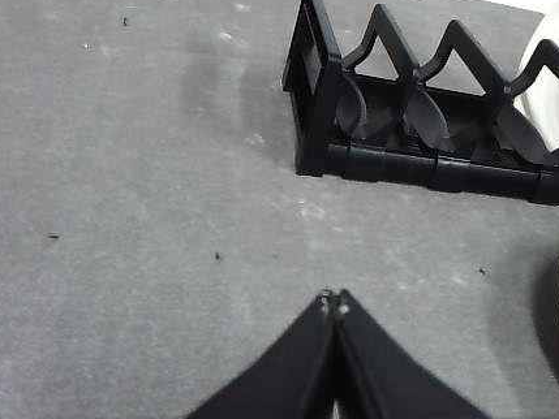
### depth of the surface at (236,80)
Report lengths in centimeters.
Estimated at 43.5 cm.

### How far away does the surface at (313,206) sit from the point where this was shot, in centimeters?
It's about 34.0 cm away.

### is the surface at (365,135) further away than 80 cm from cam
no

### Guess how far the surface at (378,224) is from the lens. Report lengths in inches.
About 13.4 in from the camera.

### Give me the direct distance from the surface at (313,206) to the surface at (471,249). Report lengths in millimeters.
It's about 96 mm.

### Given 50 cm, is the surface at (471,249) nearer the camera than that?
yes

